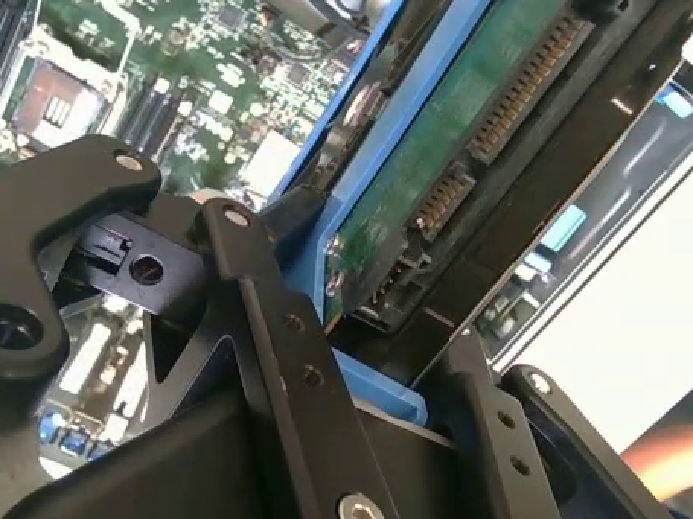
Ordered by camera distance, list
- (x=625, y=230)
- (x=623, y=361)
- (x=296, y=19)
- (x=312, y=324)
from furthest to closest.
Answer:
(x=623, y=361) → (x=296, y=19) → (x=625, y=230) → (x=312, y=324)

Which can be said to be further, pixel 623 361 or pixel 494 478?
pixel 623 361

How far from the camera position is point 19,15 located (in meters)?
0.40

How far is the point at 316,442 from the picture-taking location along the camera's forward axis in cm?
7.2

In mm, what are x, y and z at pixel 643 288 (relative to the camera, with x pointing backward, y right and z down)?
(-573, 278, 27)

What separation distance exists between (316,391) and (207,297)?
0.122 ft

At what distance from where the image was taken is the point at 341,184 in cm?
14.4

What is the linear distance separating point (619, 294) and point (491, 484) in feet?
1.77

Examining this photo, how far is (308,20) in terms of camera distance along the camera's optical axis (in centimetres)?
42.6

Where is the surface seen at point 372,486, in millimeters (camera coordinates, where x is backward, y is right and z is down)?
(-71, 3, 27)

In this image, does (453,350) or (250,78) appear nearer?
(453,350)

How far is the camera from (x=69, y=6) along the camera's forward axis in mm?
400

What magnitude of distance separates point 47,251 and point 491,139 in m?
0.07

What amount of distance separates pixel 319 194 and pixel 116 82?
0.34 metres

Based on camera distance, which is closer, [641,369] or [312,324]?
[312,324]

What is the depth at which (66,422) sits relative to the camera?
1.365 ft

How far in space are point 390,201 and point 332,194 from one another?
27mm

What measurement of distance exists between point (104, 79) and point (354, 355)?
379 mm

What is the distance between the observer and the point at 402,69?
6.03 inches

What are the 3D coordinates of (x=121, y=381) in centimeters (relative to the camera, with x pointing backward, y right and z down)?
(-47.2, -17.8, 9.6)

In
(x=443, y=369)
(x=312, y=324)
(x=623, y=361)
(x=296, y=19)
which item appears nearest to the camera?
(x=312, y=324)

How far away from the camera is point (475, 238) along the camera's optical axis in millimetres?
112

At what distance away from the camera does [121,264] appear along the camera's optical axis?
0.10m
